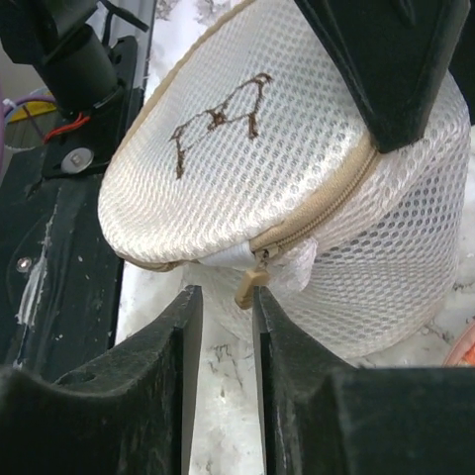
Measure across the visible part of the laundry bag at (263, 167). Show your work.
Physical size ≈ 17.6 cm
Edges: (141, 110), (455, 259)
Size in pixels = √((455 − 141)² + (259 − 110)²) = 348 px
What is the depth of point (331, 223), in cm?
14.2
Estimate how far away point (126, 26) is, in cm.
48.5
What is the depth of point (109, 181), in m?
0.216
